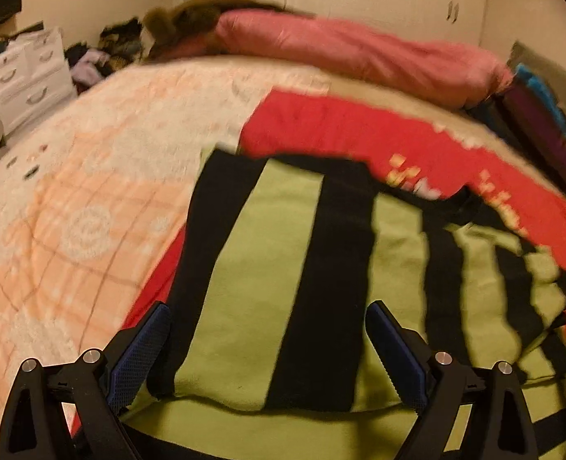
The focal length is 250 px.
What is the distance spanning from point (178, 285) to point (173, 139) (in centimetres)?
22.4

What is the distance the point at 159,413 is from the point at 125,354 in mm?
54

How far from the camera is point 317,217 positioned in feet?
0.509

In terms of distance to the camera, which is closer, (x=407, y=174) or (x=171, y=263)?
(x=171, y=263)

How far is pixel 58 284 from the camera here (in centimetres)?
14.0

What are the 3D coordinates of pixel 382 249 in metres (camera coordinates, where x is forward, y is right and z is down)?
(0.156, 0.065, 0.012)

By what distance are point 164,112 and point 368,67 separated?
51.3 centimetres

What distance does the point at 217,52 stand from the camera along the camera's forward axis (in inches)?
26.44

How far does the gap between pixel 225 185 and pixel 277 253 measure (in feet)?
0.195

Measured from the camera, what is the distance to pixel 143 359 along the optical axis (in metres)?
0.076

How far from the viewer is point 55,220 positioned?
18.1 cm

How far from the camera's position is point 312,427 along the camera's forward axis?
0.310 ft

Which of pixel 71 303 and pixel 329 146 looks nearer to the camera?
pixel 71 303

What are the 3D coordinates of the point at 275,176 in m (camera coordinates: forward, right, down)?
(0.169, -0.005, -0.036)

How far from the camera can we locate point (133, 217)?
19.2cm

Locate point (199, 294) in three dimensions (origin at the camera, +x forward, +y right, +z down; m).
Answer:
(0.119, -0.042, 0.032)

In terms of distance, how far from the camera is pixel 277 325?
0.374 ft

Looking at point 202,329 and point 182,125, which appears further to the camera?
point 182,125

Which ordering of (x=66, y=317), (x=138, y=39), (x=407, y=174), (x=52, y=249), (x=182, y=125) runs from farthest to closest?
(x=138, y=39), (x=182, y=125), (x=407, y=174), (x=52, y=249), (x=66, y=317)

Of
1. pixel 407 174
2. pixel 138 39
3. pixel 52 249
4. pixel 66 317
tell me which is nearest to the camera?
pixel 66 317

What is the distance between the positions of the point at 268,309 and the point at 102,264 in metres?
0.139

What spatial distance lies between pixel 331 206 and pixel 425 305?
0.299 ft

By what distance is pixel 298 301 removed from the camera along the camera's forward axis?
4.79 inches
